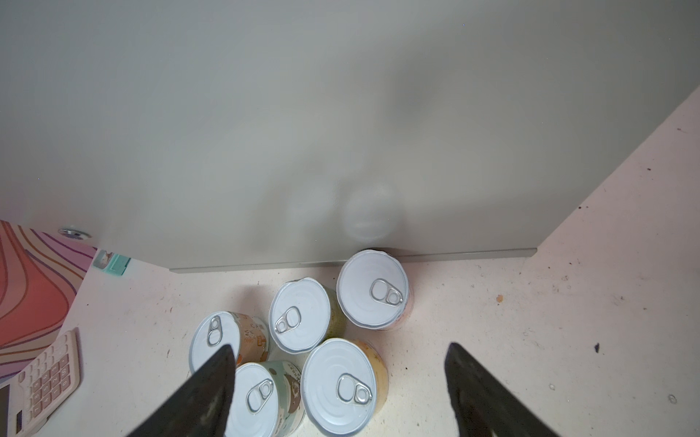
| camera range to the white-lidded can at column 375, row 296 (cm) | 25 |
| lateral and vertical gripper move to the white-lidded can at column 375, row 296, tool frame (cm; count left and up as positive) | -4, -9 |
